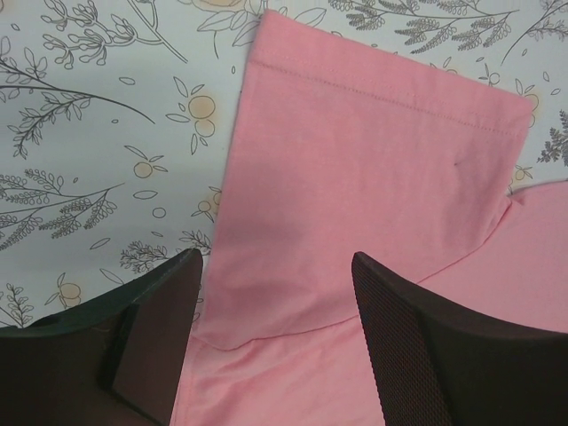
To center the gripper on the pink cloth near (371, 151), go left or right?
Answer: right
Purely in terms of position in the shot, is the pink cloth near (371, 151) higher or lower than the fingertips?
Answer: higher
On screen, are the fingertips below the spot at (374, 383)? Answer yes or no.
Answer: no
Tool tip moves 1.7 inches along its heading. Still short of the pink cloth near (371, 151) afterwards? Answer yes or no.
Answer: yes
